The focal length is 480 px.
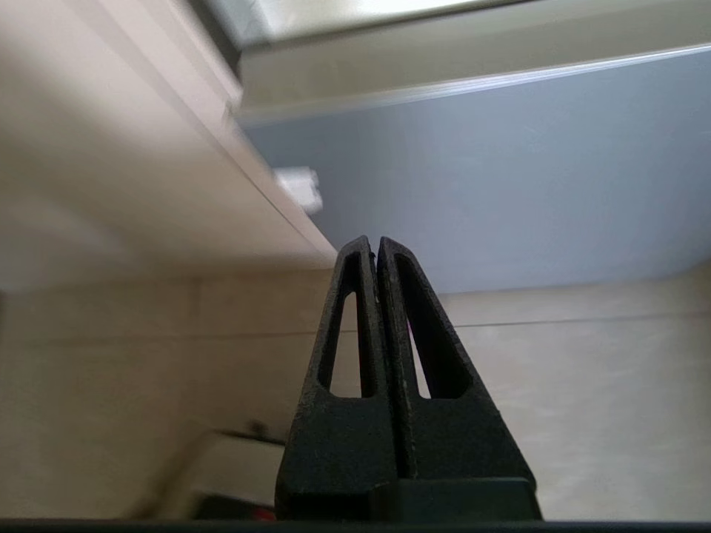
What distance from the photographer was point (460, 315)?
107.9cm

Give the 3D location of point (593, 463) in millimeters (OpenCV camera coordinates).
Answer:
(470, 389, 968)

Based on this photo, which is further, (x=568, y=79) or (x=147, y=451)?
(x=147, y=451)

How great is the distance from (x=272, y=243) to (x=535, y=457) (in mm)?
683

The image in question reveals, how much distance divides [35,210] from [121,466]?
74.0 cm

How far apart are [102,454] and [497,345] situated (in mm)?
1013

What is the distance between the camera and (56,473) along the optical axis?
1220 mm

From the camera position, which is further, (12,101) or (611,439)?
(611,439)

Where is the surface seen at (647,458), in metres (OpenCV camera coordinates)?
(0.566, 0.373, 0.953)

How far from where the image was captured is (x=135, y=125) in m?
0.53

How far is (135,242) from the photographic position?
0.91 metres

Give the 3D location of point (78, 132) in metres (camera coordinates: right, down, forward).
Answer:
(-0.321, -0.156, 0.541)

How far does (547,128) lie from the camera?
0.41m

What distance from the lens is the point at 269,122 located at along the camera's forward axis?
0.40 m

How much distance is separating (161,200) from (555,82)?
0.58m

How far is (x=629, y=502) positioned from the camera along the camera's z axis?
940 millimetres

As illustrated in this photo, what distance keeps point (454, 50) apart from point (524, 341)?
0.81m

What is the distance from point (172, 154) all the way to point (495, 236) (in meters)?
0.44

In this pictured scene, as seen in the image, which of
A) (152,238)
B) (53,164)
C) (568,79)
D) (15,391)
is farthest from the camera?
(15,391)

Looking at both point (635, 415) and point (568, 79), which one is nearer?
point (568, 79)

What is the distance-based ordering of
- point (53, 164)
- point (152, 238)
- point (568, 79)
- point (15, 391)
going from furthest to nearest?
point (15, 391) > point (152, 238) > point (53, 164) > point (568, 79)

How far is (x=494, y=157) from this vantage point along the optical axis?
0.46 meters

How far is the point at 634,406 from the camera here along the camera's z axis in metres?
0.98
